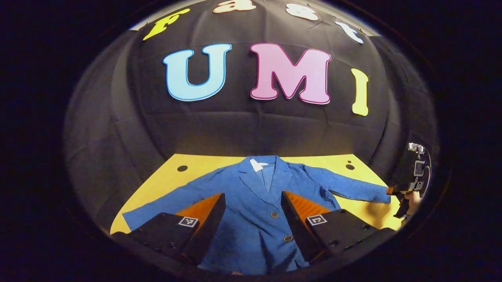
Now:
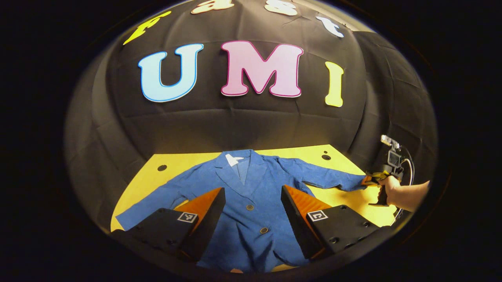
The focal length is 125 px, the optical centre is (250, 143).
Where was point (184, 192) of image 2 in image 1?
[205, 195]
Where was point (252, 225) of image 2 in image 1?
[276, 233]
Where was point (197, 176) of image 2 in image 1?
[220, 179]
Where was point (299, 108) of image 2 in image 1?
[326, 115]
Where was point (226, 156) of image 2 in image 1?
[251, 161]
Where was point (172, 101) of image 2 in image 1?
[199, 101]
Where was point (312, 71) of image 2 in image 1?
[340, 77]
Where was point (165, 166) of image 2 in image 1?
[186, 167]
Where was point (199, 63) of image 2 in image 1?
[227, 63]
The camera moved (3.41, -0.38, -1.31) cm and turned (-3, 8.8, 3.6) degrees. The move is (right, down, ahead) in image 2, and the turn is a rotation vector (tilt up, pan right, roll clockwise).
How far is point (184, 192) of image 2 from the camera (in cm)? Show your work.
In image 1: (205, 195)
Lens distortion: too large to triangulate
Depth by eye ≈ 33.1 cm
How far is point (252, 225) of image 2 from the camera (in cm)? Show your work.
In image 1: (276, 233)
Lens distortion: too large to triangulate
Depth by eye ≈ 25.0 cm
